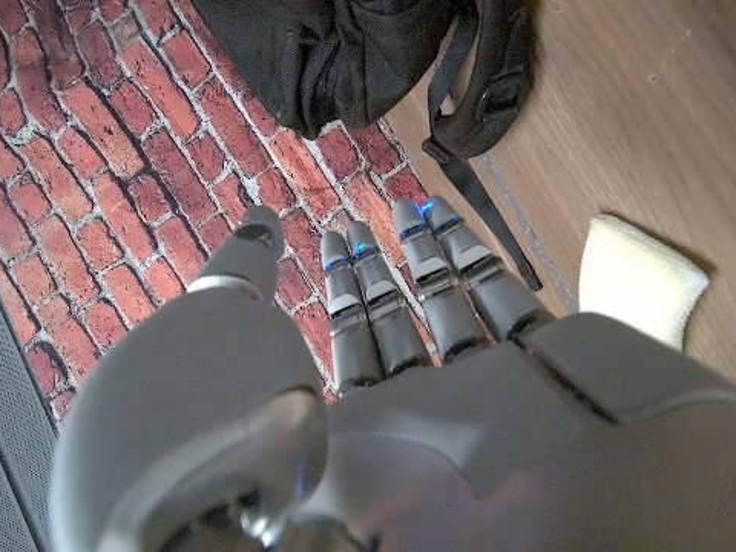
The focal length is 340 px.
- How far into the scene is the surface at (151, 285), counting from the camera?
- ~66.2 centimetres
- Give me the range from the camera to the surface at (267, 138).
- ~66.3 centimetres
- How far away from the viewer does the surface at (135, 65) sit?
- ~65.6 centimetres
